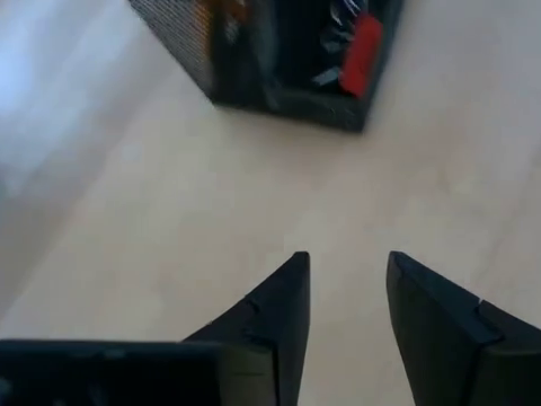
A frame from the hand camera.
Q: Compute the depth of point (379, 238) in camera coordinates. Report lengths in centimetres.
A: Roughly 18.9 cm from the viewpoint.
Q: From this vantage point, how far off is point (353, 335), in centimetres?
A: Estimated at 18.0 cm.
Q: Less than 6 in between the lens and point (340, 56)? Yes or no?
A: no
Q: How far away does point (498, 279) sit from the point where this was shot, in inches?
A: Somewhere near 6.6 in.
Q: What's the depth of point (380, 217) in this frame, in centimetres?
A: I'd say 19.2 cm.
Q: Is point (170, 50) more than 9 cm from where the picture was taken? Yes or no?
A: yes
